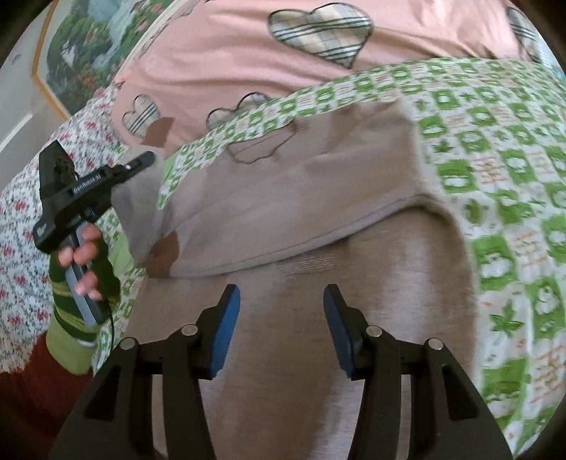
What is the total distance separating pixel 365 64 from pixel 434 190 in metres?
0.37

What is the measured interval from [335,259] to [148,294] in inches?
12.36

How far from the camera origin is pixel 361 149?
0.24 m

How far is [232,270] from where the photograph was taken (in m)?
0.24

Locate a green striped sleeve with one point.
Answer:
(75,318)

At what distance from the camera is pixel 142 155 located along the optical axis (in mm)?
208

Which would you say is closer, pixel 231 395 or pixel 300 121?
pixel 231 395

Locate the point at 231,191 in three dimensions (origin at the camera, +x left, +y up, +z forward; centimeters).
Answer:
(7.6, 6.5, 32.9)

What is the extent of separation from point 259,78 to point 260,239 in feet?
1.30

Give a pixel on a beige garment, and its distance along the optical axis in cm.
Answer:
(300, 198), 25.1 cm

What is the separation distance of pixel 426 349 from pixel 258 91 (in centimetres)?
54.7

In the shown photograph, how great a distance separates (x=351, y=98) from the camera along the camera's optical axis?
323 millimetres

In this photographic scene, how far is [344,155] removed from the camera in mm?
250

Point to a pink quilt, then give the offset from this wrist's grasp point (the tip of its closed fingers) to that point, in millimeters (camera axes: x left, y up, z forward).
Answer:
[230,64], offset (116, 423, 247)

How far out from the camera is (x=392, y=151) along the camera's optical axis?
0.672 ft

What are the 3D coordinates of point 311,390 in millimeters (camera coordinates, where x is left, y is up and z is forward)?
(-22, -111, 124)

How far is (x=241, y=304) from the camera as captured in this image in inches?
8.42

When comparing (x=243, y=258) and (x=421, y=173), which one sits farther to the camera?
(x=243, y=258)

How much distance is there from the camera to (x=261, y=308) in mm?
201

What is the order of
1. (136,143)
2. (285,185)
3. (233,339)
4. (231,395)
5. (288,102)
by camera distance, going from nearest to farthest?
(231,395)
(233,339)
(285,185)
(288,102)
(136,143)
